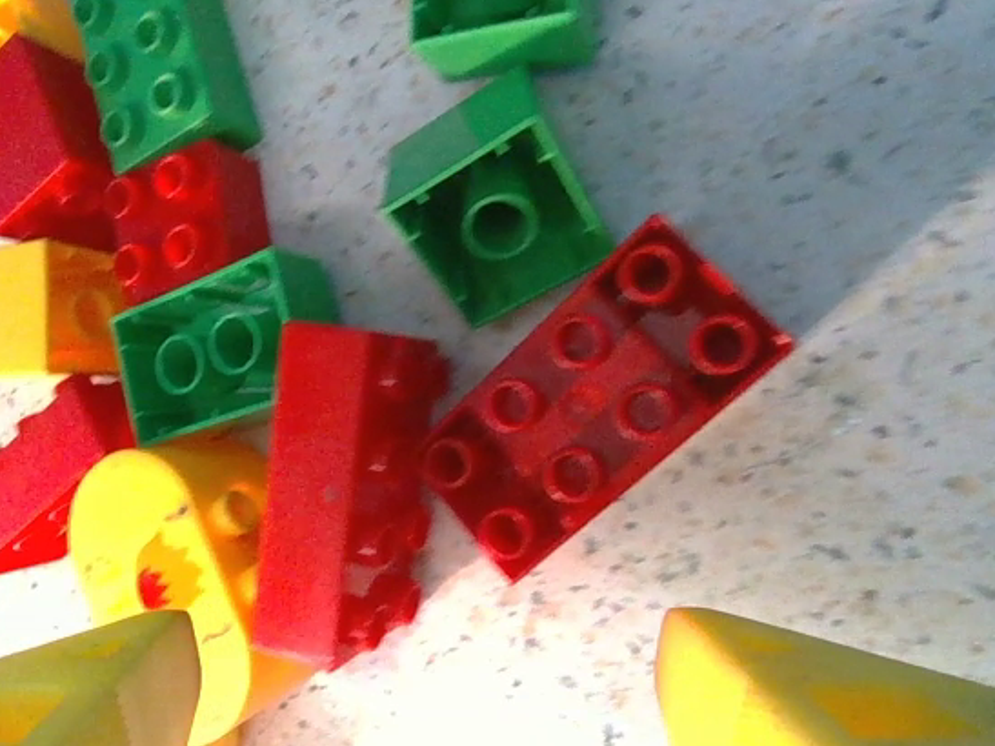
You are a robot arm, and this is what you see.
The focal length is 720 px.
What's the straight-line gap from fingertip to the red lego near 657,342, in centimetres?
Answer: Roughly 6 cm
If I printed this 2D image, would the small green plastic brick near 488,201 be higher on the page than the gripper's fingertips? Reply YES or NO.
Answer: YES
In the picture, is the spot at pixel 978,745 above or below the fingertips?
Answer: Below
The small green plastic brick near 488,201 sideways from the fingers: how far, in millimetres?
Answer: 11 mm right
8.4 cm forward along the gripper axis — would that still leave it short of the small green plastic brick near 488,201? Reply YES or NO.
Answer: NO
